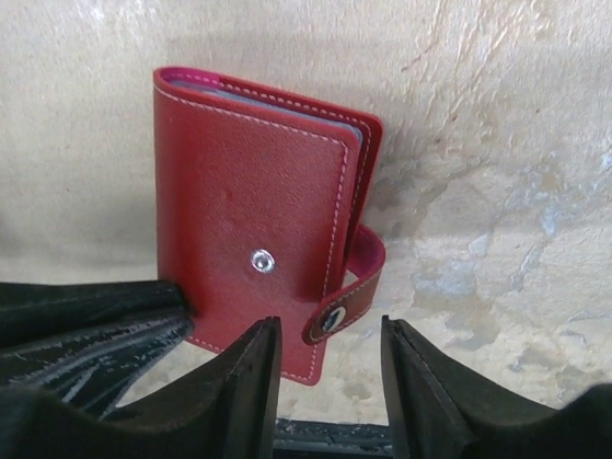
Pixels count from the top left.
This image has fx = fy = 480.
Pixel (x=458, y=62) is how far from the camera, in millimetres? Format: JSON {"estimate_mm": 145}
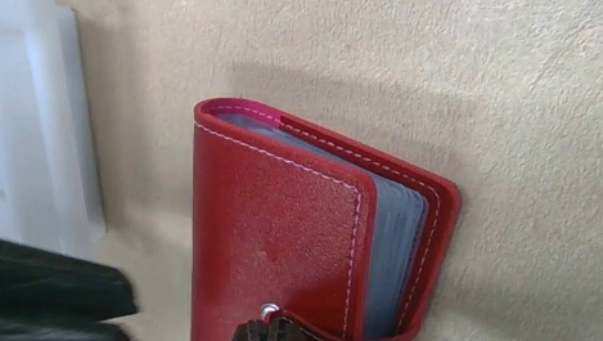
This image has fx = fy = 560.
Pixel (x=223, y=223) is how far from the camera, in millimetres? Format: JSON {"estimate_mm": 158}
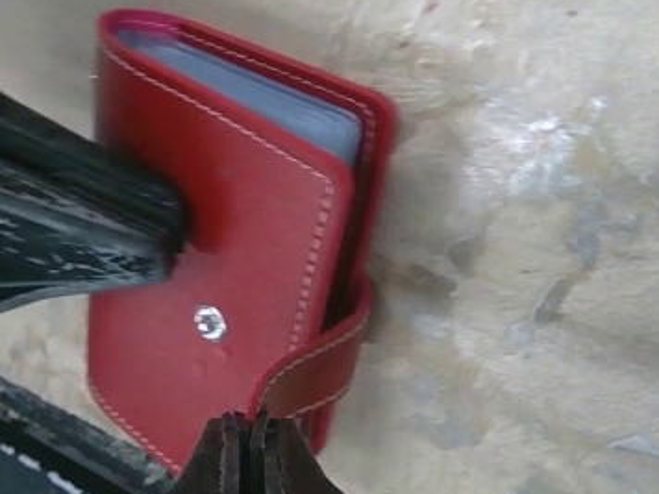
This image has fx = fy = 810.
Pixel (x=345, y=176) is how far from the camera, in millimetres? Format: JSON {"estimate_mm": 148}
